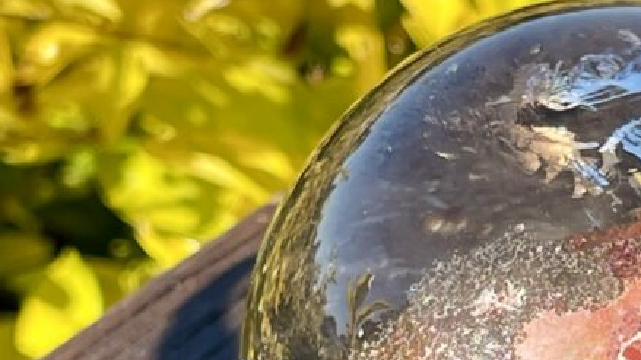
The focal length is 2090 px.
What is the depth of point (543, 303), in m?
0.161
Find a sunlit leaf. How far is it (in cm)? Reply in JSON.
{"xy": [57, 306], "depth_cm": 25.2}
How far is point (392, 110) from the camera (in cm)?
17.5
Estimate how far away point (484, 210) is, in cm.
16.5
